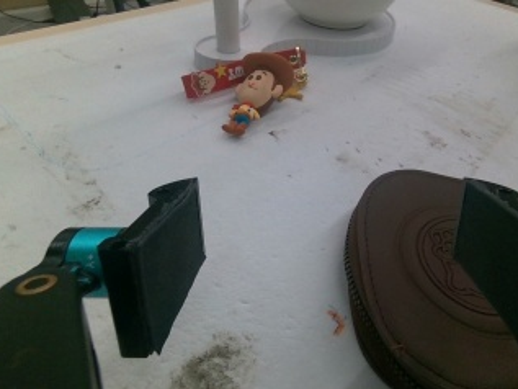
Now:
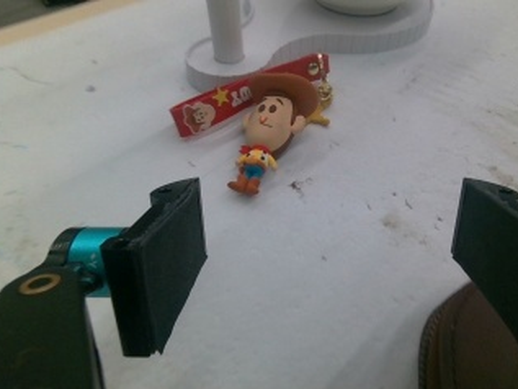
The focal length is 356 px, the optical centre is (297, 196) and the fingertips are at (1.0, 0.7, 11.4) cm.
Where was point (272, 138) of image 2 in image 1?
[256, 97]
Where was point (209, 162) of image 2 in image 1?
[209, 116]
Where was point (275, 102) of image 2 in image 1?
[261, 73]
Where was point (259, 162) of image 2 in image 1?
[245, 113]
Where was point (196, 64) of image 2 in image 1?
[202, 51]
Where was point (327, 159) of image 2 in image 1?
[299, 119]
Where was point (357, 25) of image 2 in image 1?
[332, 34]
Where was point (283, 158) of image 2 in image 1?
[265, 116]
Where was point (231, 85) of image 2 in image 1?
[228, 64]
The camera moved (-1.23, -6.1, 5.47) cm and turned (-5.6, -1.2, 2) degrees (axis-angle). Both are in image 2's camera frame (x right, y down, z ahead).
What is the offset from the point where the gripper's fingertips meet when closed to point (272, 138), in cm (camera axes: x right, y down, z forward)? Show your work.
Match in image 1: (256, 97)
Lens distortion: small
With the camera's turn undone = (256, 97) rotated by (5.6, 1.2, -2) degrees = (258, 60)
Parallax in y = 60 - 138 = -78 px
Pixels from centre = 60 - 196 = -136 px
Depth = (focal length * move down - pixels from centre * move ahead) / parallax = (356 * (-6.1) - (-136) * 5.47) / (-78) = (-2171.6 - (-743.92)) / (-78) = -1427.68 / (-78) = 18.3 cm
Right of the camera = (x - centre x) * depth / focal length = (272 - 297) * 18.3 / 356 = -1.3 cm
Down from the camera = (y - centre y) * depth / focal length = (138 - 196) * 18.3 / 356 = -3.0 cm
From the fingertips = (right, down, depth) - fingertips = (-1.3, -3.0, 18.3) - (1.0, 0.7, 11.4) = (-2.3, -3.7, 6.9) cm
Between the fingers? no
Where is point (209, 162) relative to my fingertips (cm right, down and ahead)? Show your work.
Match in image 1: (209, 116)
Lens distortion: small
With the camera's turn undone = (209, 116) rotated by (5.6, 1.2, -2) degrees = (211, 82)
Parallax in y = 82 - 162 = -80 px
Pixels from centre = 82 - 196 = -114 px
Depth = (focal length * move down - pixels from centre * move ahead) / parallax = (356 * (-6.1) - (-114) * 5.47) / (-80) = (-2171.6 - (-623.58)) / (-80) = -1548.02 / (-80) = 19.4 cm
Right of the camera = (x - centre x) * depth / focal length = (209 - 297) * 19.4 / 356 = -4.8 cm
Down from the camera = (y - centre y) * depth / focal length = (162 - 196) * 19.4 / 356 = -1.9 cm
From the fingertips = (right, down, depth) - fingertips = (-4.8, -1.9, 19.4) - (1.0, 0.7, 11.4) = (-5.8, -2.6, 8.0) cm
Between the fingers? no
